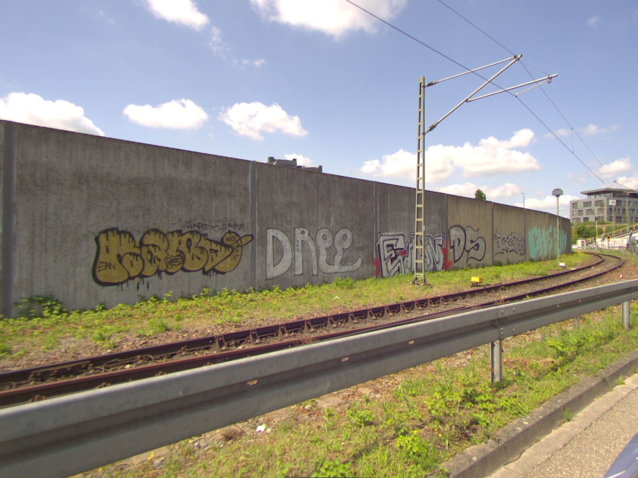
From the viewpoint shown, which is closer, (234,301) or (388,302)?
(234,301)

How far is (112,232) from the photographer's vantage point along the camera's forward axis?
390 inches

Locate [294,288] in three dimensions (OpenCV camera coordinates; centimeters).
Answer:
(-79, 152, 1268)

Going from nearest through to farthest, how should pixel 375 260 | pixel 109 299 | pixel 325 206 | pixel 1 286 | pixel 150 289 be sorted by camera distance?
1. pixel 1 286
2. pixel 109 299
3. pixel 150 289
4. pixel 325 206
5. pixel 375 260

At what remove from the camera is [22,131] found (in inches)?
346

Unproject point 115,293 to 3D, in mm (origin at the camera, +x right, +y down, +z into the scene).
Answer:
(-5010, 1286, 9968)

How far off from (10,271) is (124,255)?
222 centimetres

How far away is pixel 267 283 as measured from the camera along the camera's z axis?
12881 mm

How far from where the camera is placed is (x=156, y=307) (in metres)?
9.75

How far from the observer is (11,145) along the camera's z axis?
28.4 feet

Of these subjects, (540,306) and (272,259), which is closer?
(540,306)

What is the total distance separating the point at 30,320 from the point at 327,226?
9044 mm

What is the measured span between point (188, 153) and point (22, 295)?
5033 mm

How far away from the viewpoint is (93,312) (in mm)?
9467

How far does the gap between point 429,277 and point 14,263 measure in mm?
14198

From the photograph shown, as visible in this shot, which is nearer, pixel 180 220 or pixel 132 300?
pixel 132 300

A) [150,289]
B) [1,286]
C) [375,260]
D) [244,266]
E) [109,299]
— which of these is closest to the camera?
[1,286]

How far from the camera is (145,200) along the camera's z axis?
34.3ft

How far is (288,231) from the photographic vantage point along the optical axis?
44.1 ft

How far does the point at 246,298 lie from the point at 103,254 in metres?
3.80

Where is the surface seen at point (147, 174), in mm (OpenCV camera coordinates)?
(-4450, -1628, 10487)

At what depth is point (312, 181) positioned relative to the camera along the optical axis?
46.7 feet

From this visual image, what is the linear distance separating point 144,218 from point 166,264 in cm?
131
